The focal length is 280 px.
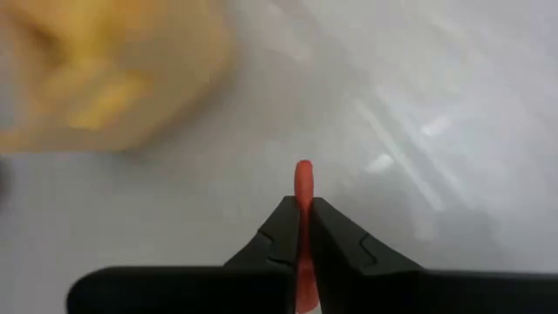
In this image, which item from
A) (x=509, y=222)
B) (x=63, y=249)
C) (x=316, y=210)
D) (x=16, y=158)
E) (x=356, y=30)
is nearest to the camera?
(x=316, y=210)

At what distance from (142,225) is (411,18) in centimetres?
21.3

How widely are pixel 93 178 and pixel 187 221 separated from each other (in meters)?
0.09

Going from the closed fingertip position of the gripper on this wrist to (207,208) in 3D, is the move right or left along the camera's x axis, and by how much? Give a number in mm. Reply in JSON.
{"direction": "left", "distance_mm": 57}

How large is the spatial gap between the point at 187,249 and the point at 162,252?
19 millimetres

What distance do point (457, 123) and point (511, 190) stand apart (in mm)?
39

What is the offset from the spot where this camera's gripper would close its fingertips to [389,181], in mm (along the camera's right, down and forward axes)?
(47, -6, 39)

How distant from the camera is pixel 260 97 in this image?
17.8 cm

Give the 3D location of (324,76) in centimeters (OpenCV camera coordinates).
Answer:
(2.7, -4.9, 16.7)

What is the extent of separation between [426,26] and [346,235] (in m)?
0.14

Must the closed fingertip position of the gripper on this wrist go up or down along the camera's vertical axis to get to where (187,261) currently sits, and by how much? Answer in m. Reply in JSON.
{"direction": "down", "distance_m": 0.047}

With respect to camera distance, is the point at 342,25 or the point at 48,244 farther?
the point at 48,244

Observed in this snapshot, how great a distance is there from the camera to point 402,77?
153 mm

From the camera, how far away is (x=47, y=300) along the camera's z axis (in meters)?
0.21

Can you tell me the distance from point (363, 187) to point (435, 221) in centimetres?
3.8

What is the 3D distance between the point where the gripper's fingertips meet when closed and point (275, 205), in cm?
5.9

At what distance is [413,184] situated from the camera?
144 millimetres

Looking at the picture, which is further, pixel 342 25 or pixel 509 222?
pixel 342 25

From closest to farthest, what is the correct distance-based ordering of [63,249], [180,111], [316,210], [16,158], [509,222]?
[316,210] < [509,222] < [180,111] < [63,249] < [16,158]

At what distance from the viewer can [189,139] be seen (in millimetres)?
191

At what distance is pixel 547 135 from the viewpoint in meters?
0.13

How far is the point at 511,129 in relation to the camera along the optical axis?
134 mm

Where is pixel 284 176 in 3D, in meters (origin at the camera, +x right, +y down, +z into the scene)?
(0.003, 0.011, 0.166)

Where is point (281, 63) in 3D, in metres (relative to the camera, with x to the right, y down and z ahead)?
(0.001, -0.060, 0.177)

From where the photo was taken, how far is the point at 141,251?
192mm

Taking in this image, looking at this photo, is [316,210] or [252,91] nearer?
[316,210]

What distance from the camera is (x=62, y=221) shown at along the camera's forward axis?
0.22 meters
